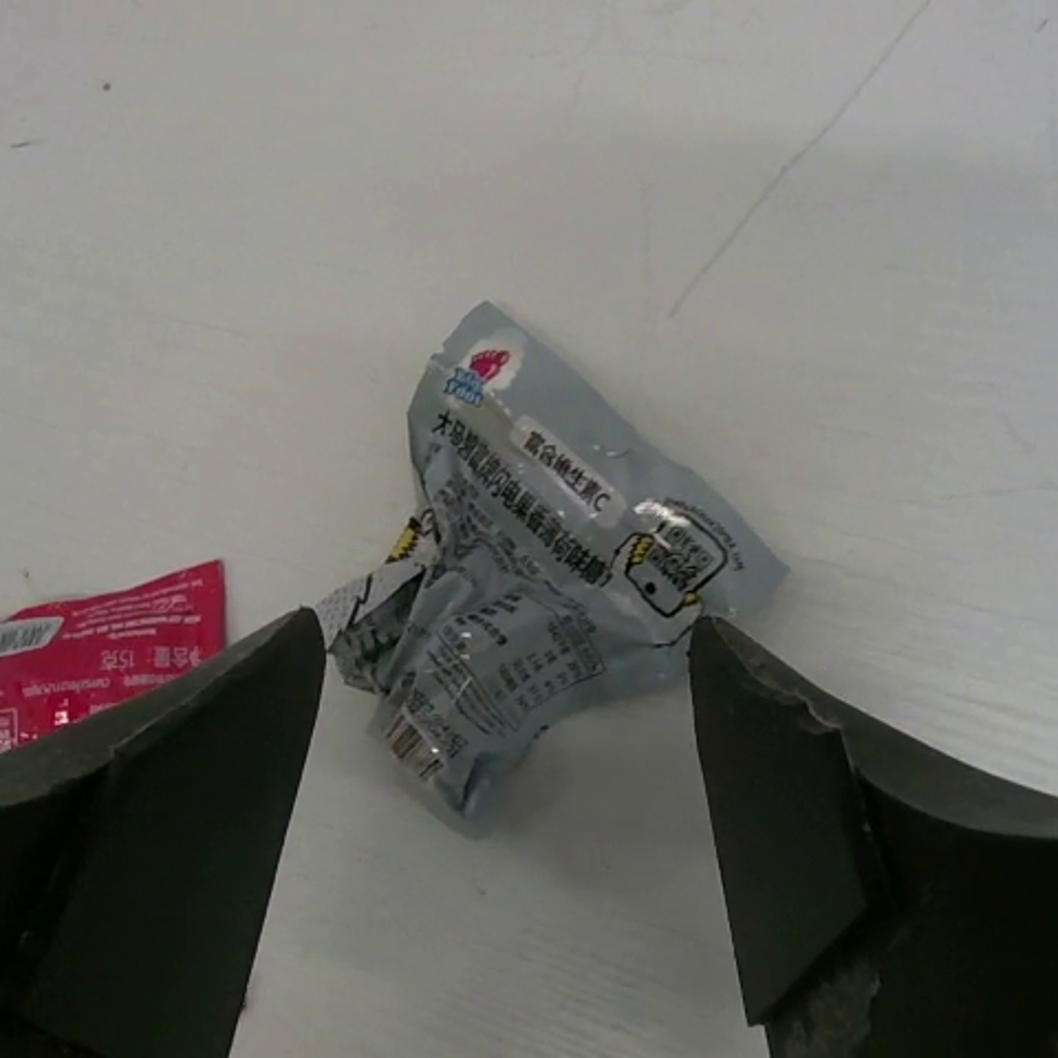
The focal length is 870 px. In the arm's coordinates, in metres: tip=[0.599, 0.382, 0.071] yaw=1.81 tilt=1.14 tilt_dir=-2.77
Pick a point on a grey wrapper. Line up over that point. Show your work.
Grey wrapper: at (541, 554)
Where the gripper would land: (539, 653)
Gap right in the picture ≈ -0.002 m
Gap up in the picture ≈ 0.022 m
Picture right, in the arm's axes = (cos(yaw), sin(yaw)) = (cos(1.81), sin(1.81)) = (-0.237, 0.972)
Picture up, in the arm's axes = (-sin(yaw), cos(yaw)) = (-0.972, -0.237)
Move = gap right × picture right + gap up × picture up = -0.002 × (-0.237, 0.972) + 0.022 × (-0.972, -0.237) = (-0.021, -0.007) m
New position = tip + move = (0.599, 0.382) + (-0.021, -0.007) = (0.578, 0.375) m
Distance to move = √((-0.021)² + (-0.007)²) = 0.022 m
Lined up already (within 0.02 m)? 0.022 ≥ 0.02, so no
